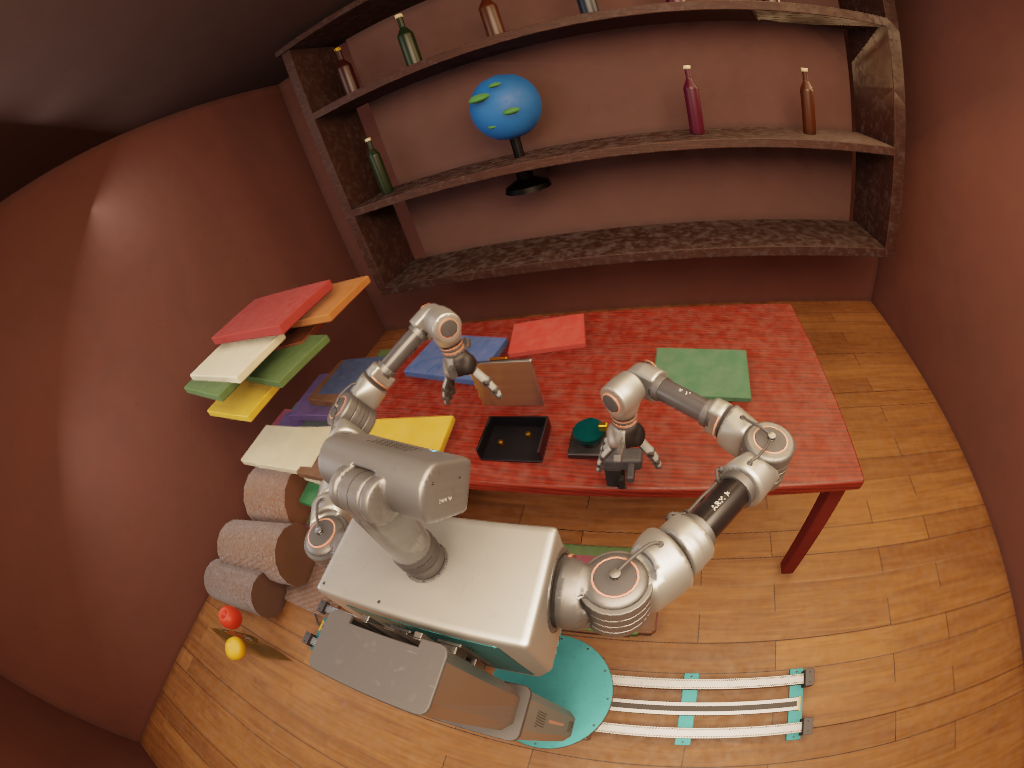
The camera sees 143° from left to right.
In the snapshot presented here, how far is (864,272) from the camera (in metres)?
2.328

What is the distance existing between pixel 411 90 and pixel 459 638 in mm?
2823

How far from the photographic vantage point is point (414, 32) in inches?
72.03

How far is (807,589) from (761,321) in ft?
3.881

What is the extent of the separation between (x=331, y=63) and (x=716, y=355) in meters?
2.871

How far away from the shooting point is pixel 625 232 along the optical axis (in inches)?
92.08

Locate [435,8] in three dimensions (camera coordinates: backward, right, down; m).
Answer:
(-1.702, -0.459, -2.253)

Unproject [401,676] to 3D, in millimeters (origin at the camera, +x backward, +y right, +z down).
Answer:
(-383, -129, 341)

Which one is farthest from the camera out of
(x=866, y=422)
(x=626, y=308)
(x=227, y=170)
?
(x=626, y=308)

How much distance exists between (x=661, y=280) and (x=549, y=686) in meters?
2.807

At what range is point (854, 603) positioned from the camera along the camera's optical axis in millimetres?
1122

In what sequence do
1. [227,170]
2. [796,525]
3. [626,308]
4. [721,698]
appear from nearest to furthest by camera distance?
[721,698] < [796,525] < [227,170] < [626,308]

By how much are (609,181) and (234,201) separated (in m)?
2.623

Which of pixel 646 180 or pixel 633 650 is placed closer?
pixel 633 650

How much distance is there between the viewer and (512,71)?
192.8 cm

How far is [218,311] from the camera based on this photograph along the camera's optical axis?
227.7cm

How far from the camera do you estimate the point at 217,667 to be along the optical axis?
1560 mm

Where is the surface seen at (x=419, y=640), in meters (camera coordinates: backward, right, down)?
(-0.428, -0.114, 0.316)

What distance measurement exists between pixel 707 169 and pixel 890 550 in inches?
89.81

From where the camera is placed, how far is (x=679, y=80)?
5.657 feet

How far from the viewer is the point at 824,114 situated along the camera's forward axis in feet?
5.015

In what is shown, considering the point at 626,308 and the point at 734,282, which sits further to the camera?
the point at 626,308

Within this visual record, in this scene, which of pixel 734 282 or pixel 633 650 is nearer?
pixel 633 650
